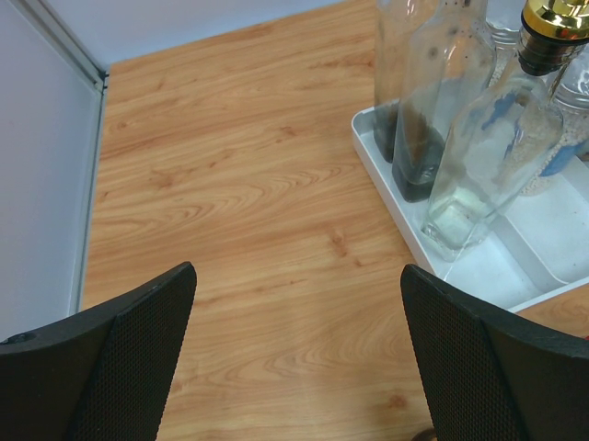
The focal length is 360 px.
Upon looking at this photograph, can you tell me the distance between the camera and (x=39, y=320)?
44.2 centimetres

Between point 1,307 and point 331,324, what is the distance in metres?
0.37

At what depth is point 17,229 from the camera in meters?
0.44

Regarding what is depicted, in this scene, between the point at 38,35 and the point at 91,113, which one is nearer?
the point at 38,35

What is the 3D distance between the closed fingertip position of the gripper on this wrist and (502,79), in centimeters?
16.0

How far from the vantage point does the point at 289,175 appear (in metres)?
0.46

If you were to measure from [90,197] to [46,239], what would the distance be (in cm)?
10.0

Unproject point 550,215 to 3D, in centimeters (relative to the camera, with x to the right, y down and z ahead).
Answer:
(26.6, -0.8, 37.7)

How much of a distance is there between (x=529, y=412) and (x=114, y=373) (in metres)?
0.09

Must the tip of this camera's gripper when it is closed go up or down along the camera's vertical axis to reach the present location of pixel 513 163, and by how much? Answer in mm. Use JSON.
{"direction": "up", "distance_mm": 58}

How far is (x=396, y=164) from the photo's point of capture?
1.305 ft

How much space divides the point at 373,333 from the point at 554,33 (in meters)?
0.29

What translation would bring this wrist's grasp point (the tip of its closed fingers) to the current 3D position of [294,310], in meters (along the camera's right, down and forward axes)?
(-0.005, 0.075, 0.239)

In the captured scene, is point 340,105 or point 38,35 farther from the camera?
point 38,35

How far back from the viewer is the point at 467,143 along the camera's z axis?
0.23 metres

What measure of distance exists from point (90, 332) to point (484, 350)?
0.09 m

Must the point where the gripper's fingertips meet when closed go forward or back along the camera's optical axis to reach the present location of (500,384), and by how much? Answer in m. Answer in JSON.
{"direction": "back", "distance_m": 0.073}

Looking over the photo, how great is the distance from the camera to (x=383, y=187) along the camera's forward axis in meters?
0.40

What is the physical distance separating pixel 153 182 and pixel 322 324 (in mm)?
305

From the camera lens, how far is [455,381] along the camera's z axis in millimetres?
98

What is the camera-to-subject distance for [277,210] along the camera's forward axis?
444 mm

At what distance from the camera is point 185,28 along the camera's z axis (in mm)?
608

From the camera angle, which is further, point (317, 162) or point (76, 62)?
point (76, 62)

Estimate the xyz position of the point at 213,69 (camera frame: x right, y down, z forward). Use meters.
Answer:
(-0.139, -0.247, 0.572)

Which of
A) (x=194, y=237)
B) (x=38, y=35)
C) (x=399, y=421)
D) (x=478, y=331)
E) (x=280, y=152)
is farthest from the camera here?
(x=38, y=35)

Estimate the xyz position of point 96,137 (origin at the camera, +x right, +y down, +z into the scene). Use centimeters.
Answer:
(-35.1, -14.8, 61.0)

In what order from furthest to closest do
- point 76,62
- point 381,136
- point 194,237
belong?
point 76,62 > point 194,237 > point 381,136
